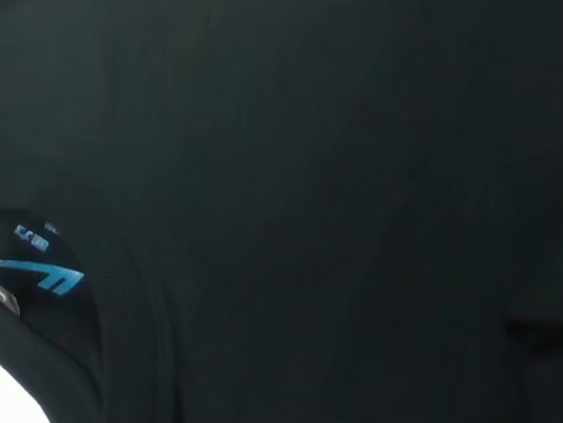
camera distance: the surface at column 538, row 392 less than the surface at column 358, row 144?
Yes.

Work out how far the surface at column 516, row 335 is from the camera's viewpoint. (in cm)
21.1 cm.

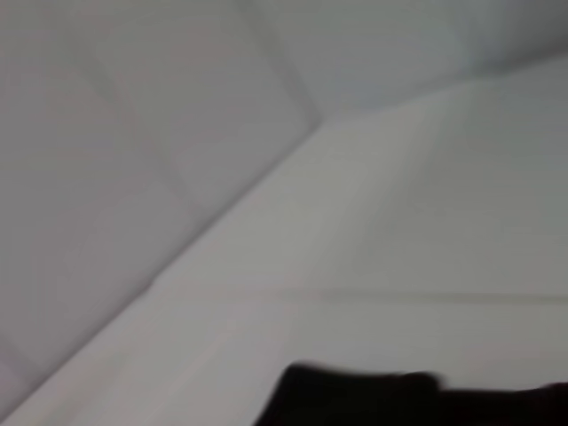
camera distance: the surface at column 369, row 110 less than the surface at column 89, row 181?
No.

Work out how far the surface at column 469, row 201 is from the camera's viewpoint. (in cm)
60.9 cm.

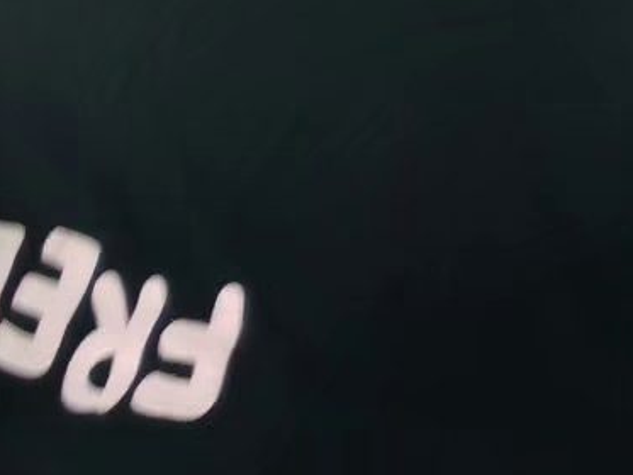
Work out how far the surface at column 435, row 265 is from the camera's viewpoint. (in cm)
31.7 cm.

